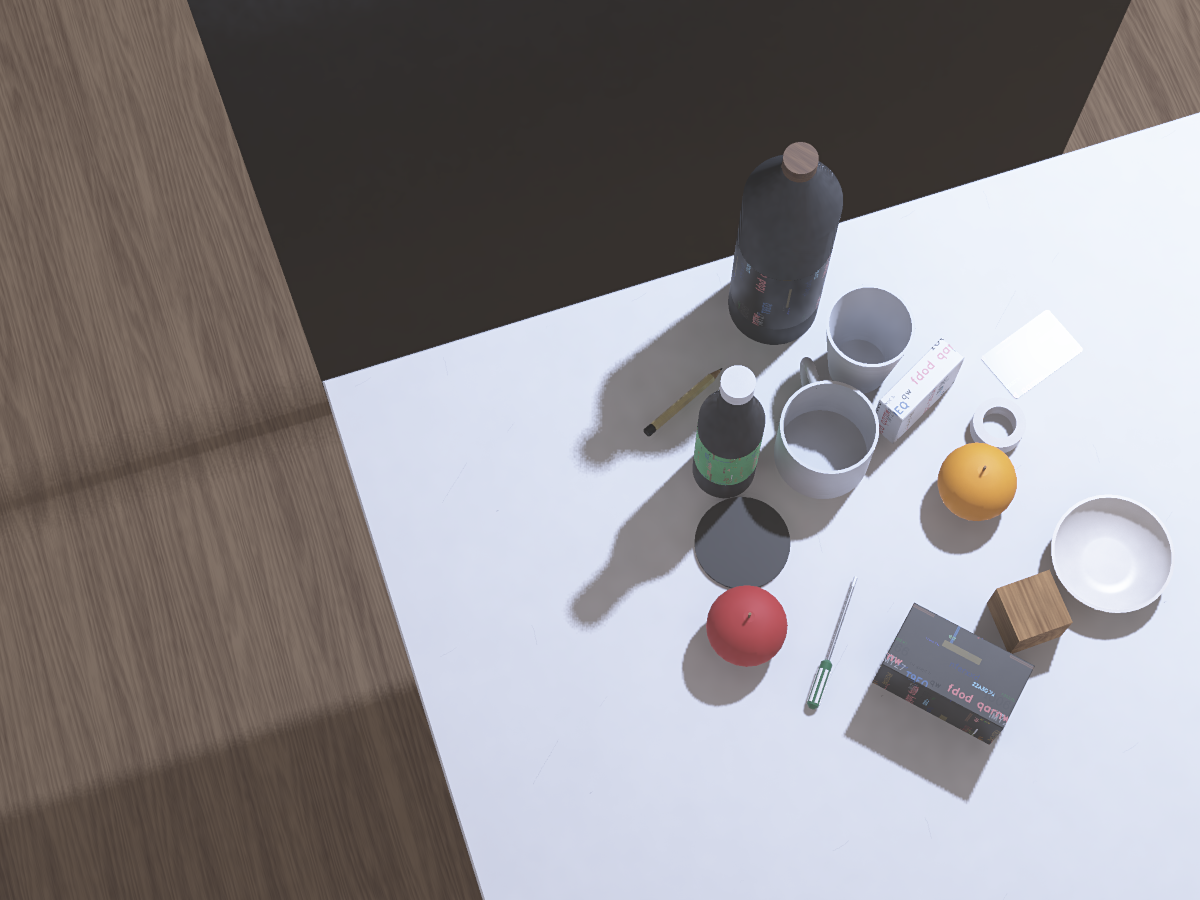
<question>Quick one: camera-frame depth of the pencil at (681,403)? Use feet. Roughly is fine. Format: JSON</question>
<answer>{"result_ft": 7}</answer>
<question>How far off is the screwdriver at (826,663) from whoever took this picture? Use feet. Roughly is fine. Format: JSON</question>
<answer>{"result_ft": 6}</answer>
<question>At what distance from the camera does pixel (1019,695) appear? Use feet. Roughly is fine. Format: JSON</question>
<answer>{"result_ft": 6}</answer>
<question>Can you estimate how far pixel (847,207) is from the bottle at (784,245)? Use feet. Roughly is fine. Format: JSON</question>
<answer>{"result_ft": 3}</answer>
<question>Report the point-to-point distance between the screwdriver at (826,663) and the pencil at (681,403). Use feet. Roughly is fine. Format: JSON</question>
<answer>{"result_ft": 1}</answer>
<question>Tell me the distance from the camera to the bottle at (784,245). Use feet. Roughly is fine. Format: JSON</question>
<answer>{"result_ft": 6}</answer>
